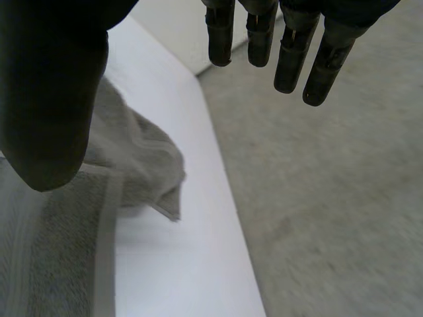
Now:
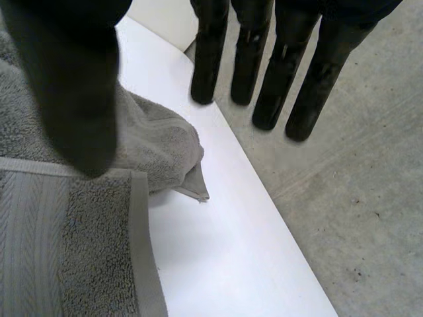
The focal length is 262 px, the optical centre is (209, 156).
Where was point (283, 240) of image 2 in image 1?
[243, 272]
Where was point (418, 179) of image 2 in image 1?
[373, 244]
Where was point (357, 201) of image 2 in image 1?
[317, 251]
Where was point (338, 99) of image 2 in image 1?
[321, 154]
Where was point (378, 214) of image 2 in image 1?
[332, 268]
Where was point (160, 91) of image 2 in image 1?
[163, 110]
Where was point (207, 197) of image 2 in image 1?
[179, 218]
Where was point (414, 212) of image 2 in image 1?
[363, 273]
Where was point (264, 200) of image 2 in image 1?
[235, 230]
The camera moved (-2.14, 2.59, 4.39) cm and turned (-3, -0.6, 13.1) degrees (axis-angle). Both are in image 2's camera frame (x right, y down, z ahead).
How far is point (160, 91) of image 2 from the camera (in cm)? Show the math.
Same point in image 1: (163, 110)
Lens distortion: small
With the camera's turn undone = (163, 110) rotated by (3, 0.6, -13.1) degrees = (155, 107)
Parallax in y = 107 - 91 = 16 px
Pixels from centre = 107 - 156 = -49 px
Depth = (focal length * move down - pixels from centre * move ahead) / parallax = (262 * 2.59 - (-49) * 4.39) / 16 = (678.58 - (-215.11)) / 16 = 893.69 / 16 = 55.9 cm
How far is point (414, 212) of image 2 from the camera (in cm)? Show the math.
Same point in image 1: (363, 273)
Lens distortion: small
With the camera's turn undone = (363, 273) rotated by (3, 0.6, -13.1) degrees = (385, 220)
Parallax in x = 385 - 414 = -29 px
Pixels from centre = 385 - 209 = 176 px
Depth = (focal length * move right - pixels from centre * move ahead) / parallax = (262 * (-2.14) - 176 * 4.39) / (-29) = (-560.68 - 772.64) / (-29) = -1333.32 / (-29) = 46.0 cm
